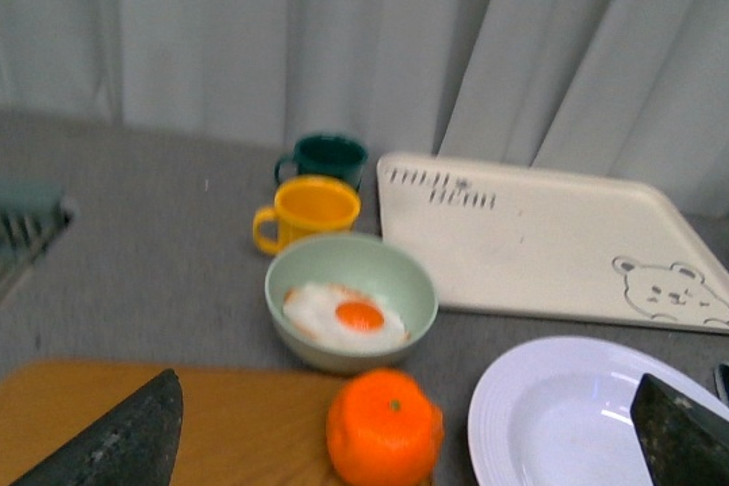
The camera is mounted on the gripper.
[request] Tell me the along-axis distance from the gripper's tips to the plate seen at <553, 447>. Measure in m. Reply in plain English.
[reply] Close to 0.20 meters.
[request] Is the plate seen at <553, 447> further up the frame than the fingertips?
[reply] No.
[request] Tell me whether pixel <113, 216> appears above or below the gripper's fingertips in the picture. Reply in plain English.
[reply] Pixel <113, 216> appears above the gripper's fingertips in the picture.
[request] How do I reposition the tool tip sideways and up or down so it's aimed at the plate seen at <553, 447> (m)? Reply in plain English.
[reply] Shift it 0.14 meters to the right and 0.23 meters down.
